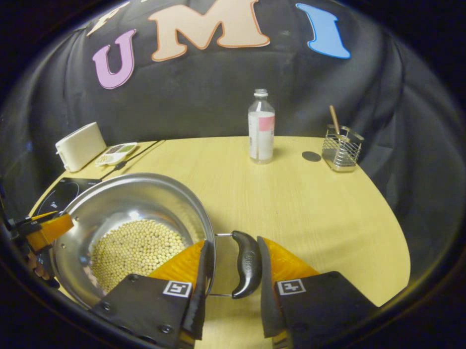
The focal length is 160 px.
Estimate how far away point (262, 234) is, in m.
0.23
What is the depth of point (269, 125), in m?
0.34
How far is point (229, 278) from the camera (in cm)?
16.9
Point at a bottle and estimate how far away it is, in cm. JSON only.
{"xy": [260, 110], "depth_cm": 32.3}
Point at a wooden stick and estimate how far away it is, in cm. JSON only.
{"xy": [332, 111], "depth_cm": 33.1}
